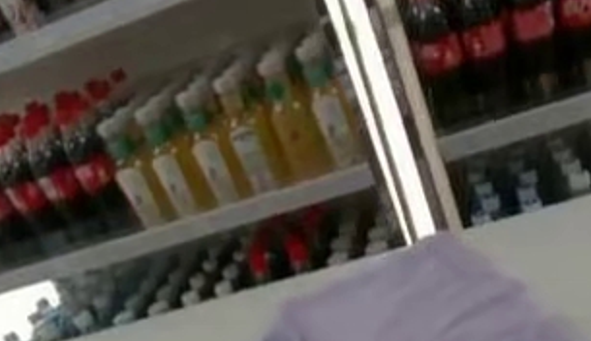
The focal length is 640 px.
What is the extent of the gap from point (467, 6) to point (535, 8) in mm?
96

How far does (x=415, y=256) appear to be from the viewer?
0.483 m

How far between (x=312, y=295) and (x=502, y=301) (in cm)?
16.0

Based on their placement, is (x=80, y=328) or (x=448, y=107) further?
(x=80, y=328)

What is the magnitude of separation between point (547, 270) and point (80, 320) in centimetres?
103.9

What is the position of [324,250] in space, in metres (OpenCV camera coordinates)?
(0.053, 0.142, 1.131)

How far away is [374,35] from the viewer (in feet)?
2.860

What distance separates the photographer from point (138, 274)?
1386 mm

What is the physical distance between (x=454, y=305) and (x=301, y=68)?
27.46 inches

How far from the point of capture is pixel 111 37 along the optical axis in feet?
4.624

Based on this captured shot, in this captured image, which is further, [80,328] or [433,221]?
[80,328]

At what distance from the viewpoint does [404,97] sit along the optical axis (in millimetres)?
934

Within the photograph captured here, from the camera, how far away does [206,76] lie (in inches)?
45.08

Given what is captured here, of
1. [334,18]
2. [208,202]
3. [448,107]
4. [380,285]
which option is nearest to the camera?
[380,285]

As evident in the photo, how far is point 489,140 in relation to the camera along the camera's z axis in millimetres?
959

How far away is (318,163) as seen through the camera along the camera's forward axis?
1.052 meters

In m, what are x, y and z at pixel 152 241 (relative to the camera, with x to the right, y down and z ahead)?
(-0.241, 0.123, 1.132)

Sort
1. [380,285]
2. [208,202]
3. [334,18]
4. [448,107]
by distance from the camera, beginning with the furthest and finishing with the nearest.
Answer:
[208,202] > [448,107] > [334,18] > [380,285]

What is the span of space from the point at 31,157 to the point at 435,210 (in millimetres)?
684

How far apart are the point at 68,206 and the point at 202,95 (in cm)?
31.6

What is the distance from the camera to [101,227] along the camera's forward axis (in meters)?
1.181

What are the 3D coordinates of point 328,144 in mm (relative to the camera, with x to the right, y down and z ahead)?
(55, -40, 1029)

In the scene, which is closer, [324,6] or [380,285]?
[380,285]
